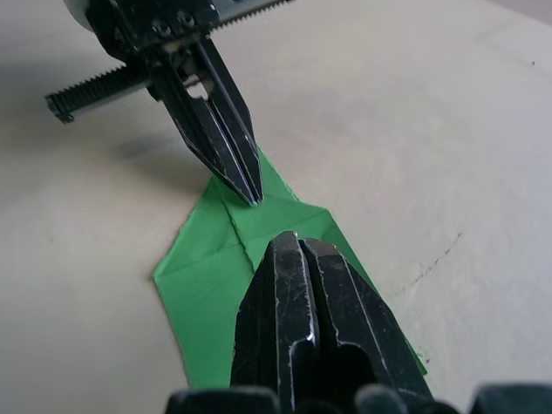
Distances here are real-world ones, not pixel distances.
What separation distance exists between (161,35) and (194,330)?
11.4 centimetres

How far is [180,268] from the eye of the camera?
5.66 inches

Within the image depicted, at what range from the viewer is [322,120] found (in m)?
0.20

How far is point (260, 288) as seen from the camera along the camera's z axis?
69mm

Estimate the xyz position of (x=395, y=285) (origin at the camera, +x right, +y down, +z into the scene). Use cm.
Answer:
(4.8, 3.1, 13.7)

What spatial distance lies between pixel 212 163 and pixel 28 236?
9.1 cm

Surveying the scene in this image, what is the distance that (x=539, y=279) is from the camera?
0.444 ft

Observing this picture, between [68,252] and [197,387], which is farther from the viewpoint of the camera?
[68,252]

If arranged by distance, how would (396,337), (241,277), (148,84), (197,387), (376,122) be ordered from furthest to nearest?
(376,122)
(148,84)
(241,277)
(197,387)
(396,337)

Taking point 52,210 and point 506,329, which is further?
point 52,210

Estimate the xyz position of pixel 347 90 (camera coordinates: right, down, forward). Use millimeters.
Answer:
(44, -72, 210)

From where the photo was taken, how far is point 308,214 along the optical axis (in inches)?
6.22

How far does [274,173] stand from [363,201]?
1.82 inches

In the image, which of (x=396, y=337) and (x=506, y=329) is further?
(x=506, y=329)

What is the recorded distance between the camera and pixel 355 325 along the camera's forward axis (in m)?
0.06

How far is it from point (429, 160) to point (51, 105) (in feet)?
0.59

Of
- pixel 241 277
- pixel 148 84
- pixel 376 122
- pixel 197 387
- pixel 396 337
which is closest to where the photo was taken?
pixel 396 337

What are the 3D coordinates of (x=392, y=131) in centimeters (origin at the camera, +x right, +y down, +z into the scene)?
(6.5, -4.2, 18.9)

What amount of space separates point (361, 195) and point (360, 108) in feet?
0.21

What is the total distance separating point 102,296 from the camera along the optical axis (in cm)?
13.8

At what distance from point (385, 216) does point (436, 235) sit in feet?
0.07

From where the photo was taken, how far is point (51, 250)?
0.493ft

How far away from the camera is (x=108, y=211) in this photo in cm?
16.3
